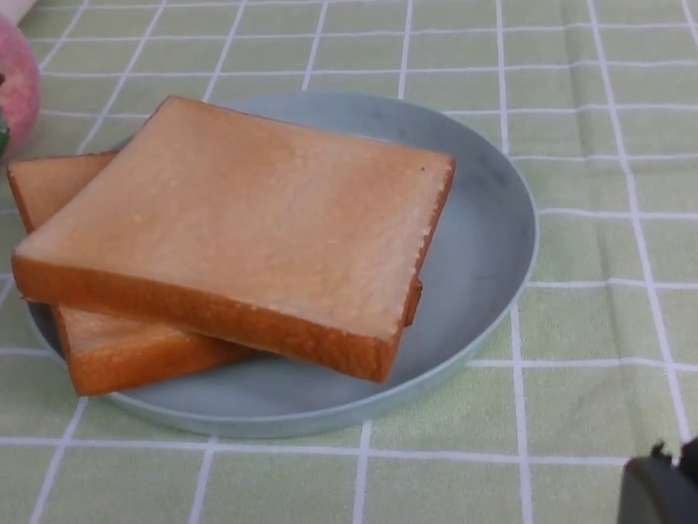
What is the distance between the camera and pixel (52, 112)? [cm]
Approximately 44 centimetres.

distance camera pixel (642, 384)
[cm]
Approximately 28 centimetres.

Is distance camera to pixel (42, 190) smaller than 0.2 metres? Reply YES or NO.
NO.

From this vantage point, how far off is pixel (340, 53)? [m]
Approximately 0.46 metres.

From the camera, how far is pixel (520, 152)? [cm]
Approximately 38 centimetres.

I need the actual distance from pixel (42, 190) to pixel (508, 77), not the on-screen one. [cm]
Approximately 23 centimetres.

